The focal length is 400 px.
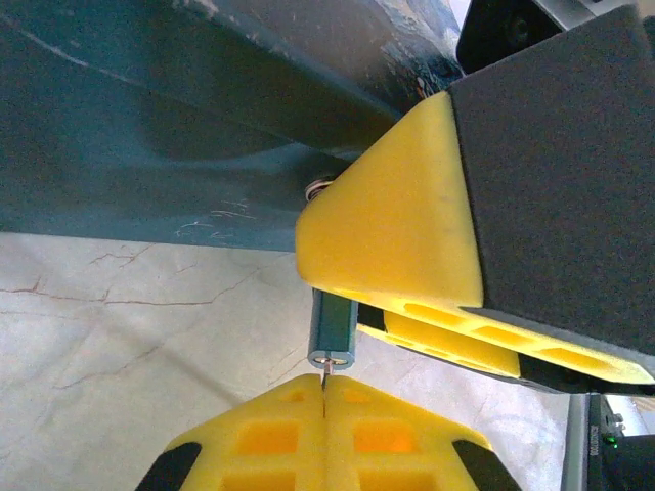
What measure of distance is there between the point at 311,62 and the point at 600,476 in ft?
1.34

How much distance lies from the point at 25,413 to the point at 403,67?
0.358 feet

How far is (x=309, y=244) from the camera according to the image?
0.08 meters

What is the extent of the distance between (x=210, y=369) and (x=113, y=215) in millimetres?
49

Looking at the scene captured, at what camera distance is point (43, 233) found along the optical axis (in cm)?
9.2

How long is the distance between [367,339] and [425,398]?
4.6 cm

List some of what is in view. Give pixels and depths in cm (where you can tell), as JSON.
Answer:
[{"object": "small bluish-tinted padlock", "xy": [333, 324], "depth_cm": 9.6}, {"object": "thin dark key", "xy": [324, 376]}, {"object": "starry-night tin box", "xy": [154, 123], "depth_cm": 6.4}]

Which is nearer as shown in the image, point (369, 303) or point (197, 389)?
point (369, 303)

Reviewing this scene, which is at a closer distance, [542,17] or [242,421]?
[242,421]

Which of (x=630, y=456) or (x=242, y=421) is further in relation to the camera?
(x=630, y=456)

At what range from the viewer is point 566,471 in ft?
0.95

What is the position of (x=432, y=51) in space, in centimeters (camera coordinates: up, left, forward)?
(5.8, -3.3, 11.8)

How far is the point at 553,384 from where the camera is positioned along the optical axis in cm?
11.0

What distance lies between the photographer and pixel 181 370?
4.18 inches

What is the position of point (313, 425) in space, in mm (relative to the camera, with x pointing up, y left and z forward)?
(-31, 1, 69)

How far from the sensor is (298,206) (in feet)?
0.36

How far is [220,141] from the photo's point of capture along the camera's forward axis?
0.241 feet

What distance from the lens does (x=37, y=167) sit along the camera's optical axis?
2.71 inches
